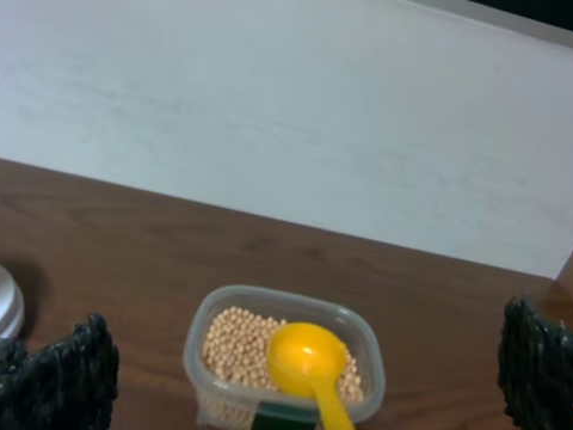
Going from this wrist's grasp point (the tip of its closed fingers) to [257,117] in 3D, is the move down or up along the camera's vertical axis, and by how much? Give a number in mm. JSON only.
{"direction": "up", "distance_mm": 178}

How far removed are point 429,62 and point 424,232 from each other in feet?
0.905

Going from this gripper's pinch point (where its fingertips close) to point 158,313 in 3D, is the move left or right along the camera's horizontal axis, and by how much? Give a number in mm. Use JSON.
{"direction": "left", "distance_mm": 137}

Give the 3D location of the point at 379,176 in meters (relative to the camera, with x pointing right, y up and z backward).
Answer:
(0.148, 0.062, -0.615)

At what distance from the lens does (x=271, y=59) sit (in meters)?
0.537

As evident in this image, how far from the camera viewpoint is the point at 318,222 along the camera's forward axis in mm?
653

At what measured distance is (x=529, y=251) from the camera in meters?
0.677

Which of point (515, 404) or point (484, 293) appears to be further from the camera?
point (484, 293)

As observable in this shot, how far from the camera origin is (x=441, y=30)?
0.520m

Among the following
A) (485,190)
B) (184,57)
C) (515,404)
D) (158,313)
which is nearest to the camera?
(515,404)

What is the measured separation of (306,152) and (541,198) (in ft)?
1.324

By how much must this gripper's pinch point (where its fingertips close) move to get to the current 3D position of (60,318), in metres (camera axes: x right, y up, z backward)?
(-0.220, -0.065, -0.282)

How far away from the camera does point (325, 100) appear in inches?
22.15

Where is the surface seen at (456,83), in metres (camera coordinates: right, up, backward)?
(0.246, 0.191, -0.550)

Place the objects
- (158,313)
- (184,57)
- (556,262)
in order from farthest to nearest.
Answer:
(556,262)
(184,57)
(158,313)

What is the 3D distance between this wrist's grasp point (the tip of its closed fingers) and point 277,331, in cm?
24.3

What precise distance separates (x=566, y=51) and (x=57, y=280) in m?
0.718

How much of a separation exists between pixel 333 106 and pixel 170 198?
0.294m

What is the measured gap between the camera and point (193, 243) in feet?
1.751

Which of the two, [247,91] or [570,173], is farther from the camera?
[570,173]

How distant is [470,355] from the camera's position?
1.489ft

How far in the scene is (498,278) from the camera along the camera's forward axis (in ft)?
2.106

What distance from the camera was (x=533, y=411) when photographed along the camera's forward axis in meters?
0.076

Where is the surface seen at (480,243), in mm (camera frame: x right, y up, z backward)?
(342, -49, -670)

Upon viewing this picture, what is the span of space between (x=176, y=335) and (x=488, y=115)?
0.527 meters

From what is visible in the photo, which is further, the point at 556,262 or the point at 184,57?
the point at 556,262

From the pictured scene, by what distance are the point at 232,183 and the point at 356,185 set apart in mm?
199
